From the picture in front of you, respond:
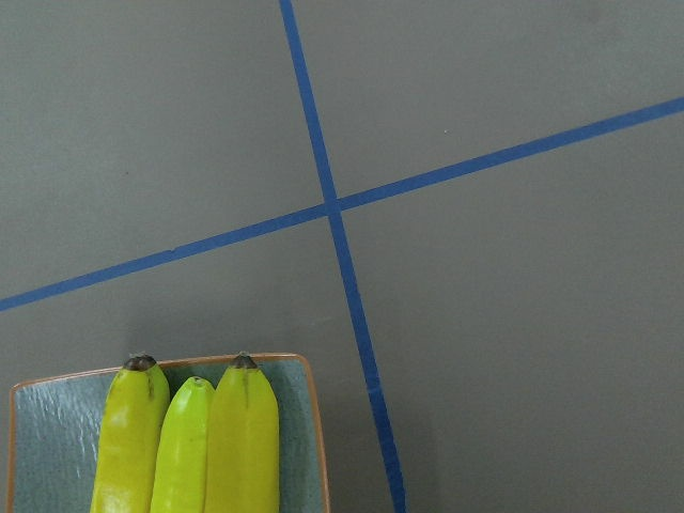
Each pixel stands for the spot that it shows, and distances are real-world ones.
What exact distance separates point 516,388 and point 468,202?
0.433 feet

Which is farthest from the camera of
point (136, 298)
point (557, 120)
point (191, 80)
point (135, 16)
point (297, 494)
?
point (135, 16)

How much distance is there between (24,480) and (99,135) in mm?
279

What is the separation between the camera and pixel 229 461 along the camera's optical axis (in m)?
0.274

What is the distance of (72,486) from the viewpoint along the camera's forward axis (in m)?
0.318

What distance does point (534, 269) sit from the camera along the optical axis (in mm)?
339

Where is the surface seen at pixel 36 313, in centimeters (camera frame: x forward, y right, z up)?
(41.2, -25.4, -4.6)

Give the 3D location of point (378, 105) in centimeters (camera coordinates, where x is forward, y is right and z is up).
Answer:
(38.8, 2.9, 12.0)

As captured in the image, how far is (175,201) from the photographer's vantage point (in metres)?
0.407

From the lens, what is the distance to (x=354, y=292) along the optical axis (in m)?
0.361

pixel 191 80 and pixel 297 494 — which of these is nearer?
pixel 297 494

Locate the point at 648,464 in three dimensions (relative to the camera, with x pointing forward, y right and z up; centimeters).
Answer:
(30.2, 18.7, -12.6)

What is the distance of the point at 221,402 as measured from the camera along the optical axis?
0.924 ft

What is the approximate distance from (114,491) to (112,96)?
32.8 cm

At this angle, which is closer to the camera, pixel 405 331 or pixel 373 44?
pixel 405 331

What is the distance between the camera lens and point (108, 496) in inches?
11.32

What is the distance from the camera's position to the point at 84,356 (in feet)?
1.296

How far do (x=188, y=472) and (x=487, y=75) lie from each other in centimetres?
33.9

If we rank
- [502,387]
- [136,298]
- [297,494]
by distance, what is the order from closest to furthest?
[297,494]
[502,387]
[136,298]

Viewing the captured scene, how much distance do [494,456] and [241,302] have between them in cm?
20.7

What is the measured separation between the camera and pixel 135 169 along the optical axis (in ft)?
1.383

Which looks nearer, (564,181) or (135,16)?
(564,181)

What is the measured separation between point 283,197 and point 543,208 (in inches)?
7.54
